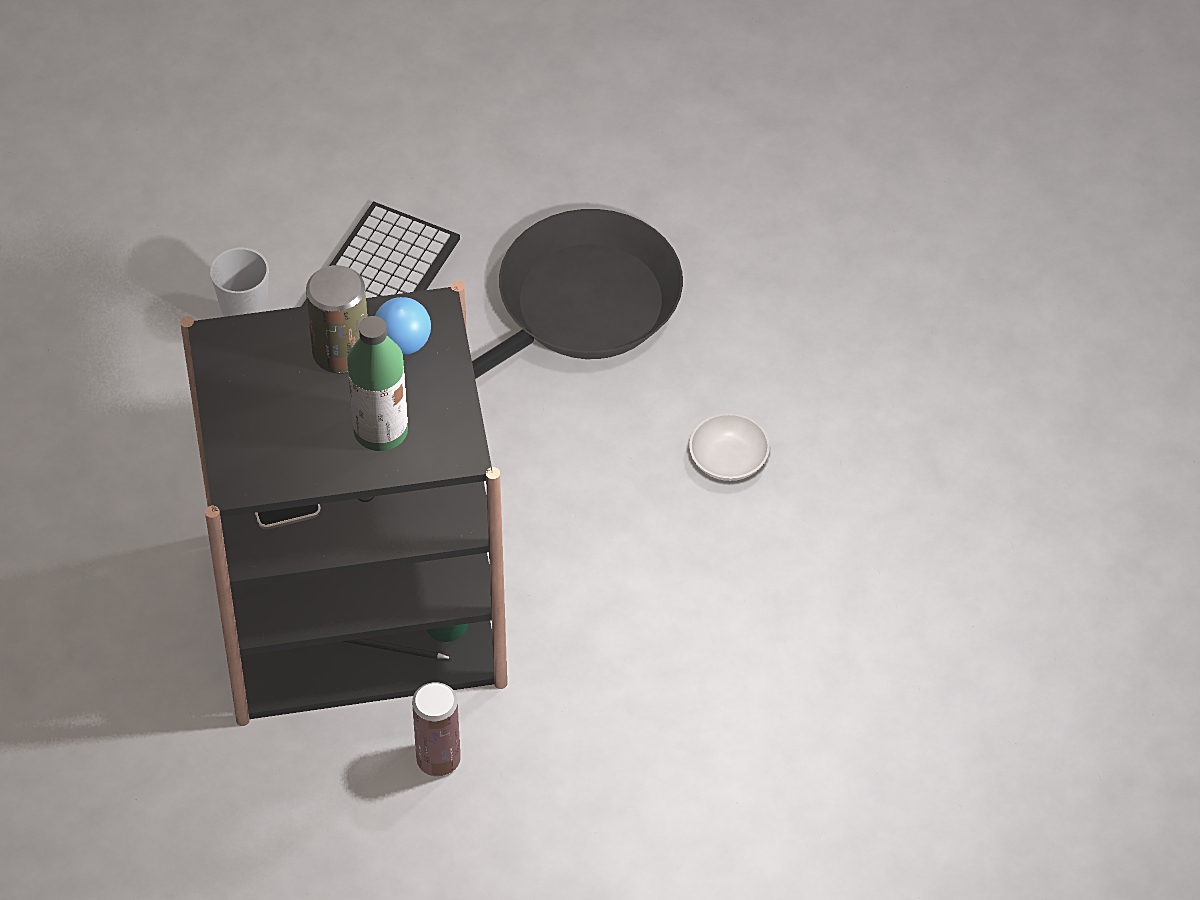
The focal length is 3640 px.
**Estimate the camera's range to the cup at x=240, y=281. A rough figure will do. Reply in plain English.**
It's roughly 15 ft from the lens.

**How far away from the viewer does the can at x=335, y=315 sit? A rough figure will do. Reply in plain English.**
Estimated at 13 ft.

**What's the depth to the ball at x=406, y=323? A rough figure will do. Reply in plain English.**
It's roughly 13 ft from the lens.

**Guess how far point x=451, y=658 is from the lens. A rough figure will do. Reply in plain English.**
14 ft or so.

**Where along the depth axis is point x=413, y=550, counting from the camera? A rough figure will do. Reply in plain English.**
14 ft.

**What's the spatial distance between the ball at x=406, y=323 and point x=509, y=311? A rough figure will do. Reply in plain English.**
Roughly 2 ft.

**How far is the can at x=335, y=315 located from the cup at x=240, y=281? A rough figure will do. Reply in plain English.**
Estimated: 2 ft.

